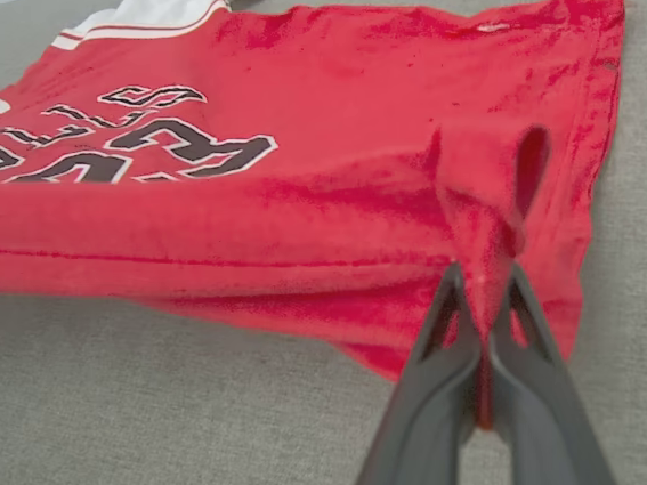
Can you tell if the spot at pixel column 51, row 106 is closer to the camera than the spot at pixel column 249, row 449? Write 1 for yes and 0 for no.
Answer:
0
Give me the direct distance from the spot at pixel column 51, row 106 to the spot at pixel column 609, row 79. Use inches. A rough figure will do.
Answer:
14 in
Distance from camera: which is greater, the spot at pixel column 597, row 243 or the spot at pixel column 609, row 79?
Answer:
the spot at pixel column 609, row 79
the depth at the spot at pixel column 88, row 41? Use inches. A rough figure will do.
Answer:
19 in
